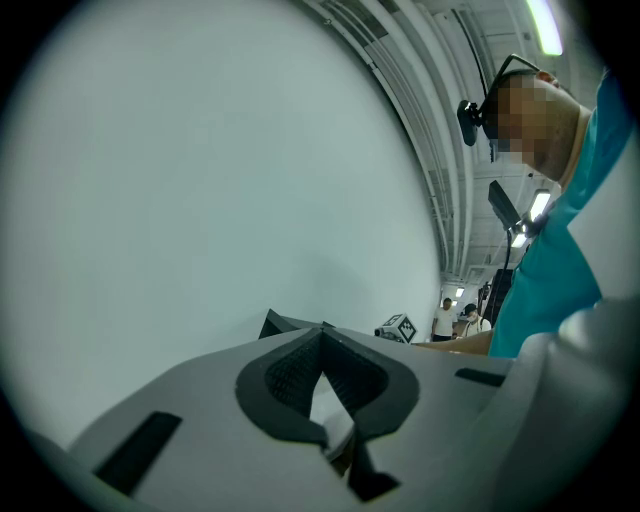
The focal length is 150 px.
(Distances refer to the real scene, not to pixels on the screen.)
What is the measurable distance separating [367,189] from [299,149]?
32.1 centimetres

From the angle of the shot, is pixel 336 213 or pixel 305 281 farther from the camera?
pixel 336 213

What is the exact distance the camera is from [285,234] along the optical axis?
308 millimetres

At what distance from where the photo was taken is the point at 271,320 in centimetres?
27.0

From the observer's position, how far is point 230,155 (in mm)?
218

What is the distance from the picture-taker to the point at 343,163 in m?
0.44

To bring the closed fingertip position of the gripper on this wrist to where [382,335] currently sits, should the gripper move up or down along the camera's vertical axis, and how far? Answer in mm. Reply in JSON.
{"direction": "down", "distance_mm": 161}

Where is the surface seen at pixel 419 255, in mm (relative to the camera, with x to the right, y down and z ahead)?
(895, 5, 1220)

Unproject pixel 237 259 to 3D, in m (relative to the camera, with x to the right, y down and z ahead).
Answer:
(-0.144, 0.008, 0.244)

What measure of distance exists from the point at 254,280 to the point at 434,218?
264.8 centimetres

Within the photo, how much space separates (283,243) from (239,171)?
0.533ft

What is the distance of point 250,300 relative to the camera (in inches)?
10.25

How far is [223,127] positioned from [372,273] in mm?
622

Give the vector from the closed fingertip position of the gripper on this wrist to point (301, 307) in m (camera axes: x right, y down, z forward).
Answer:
(-0.052, 0.070, 0.232)

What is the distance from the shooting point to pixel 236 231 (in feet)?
0.79

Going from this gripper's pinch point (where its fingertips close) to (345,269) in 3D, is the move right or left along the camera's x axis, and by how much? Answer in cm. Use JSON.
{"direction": "right", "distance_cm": 6.9}

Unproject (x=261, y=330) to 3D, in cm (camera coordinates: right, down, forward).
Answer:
(-11.8, 15.2, 27.4)

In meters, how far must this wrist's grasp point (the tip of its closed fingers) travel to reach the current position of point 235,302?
0.21

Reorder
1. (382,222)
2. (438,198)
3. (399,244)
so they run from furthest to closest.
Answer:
(438,198) > (399,244) > (382,222)

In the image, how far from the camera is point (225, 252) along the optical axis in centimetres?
22.9

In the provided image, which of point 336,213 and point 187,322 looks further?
point 336,213

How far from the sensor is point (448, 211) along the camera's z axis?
1.68 meters

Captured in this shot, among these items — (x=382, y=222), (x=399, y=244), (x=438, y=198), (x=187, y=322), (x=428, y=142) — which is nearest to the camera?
(x=187, y=322)

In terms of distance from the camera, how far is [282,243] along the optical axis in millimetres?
305

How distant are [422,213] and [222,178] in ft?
5.50

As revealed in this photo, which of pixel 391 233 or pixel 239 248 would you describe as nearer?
pixel 239 248

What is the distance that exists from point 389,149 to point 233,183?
0.91m
